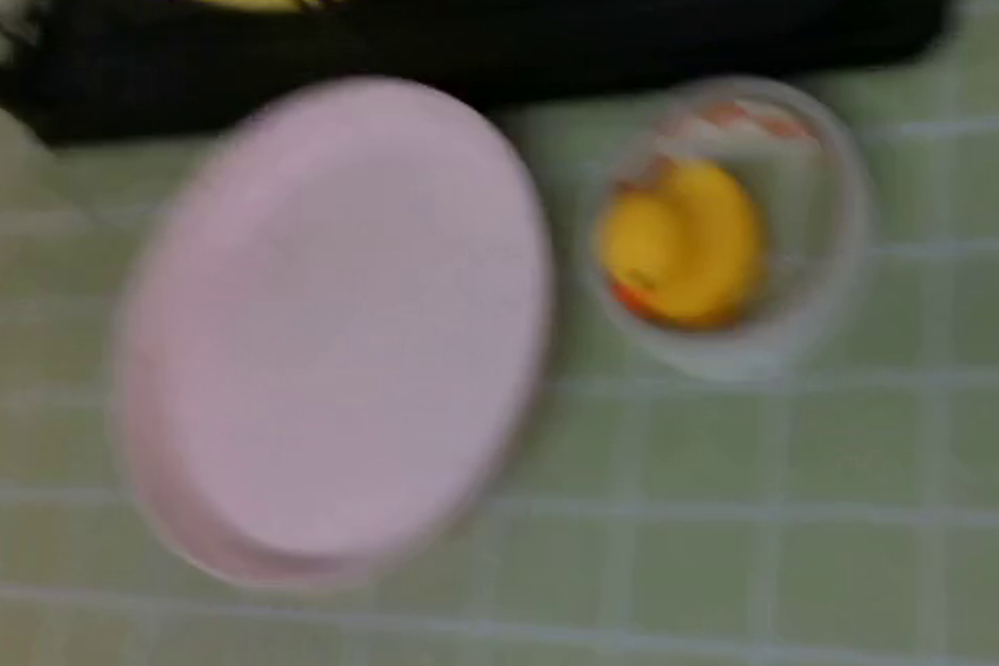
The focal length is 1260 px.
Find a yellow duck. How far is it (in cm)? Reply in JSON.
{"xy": [683, 240], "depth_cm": 37.8}
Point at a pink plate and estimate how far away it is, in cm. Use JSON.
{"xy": [336, 317], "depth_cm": 45.9}
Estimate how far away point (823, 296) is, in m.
0.37
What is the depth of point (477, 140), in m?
0.45
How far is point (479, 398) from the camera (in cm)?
42.5
